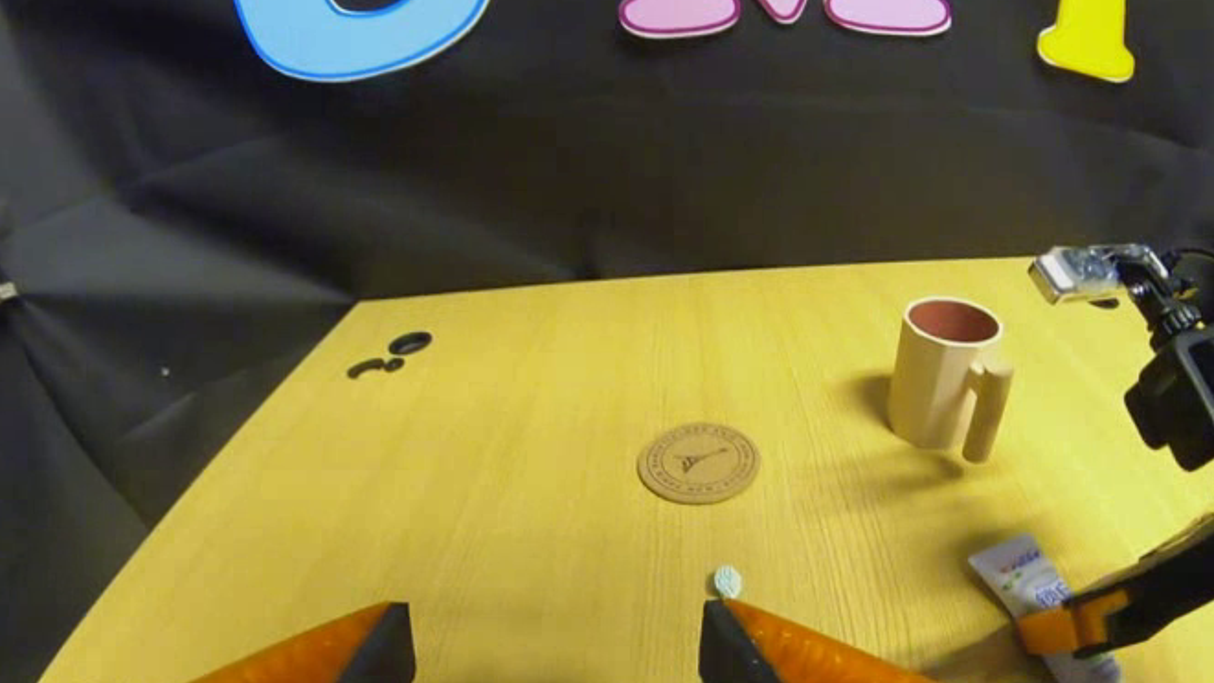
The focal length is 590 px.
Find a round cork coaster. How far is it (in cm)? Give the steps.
Position in the image: (698, 463)
Endpoints: (638, 463), (757, 463)
Size in pixels = 757 - 638 = 119 px
True size: about 8.8 cm
Depth = focal length * true size / size in pixels = 590 * 8.8 / 119 = 43.6 cm
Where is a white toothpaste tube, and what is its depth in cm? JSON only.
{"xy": [1018, 573], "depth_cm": 24.7}
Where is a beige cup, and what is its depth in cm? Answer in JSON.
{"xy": [952, 371], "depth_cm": 33.4}
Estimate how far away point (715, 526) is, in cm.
35.7
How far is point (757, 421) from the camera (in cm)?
44.3
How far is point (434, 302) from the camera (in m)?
0.745
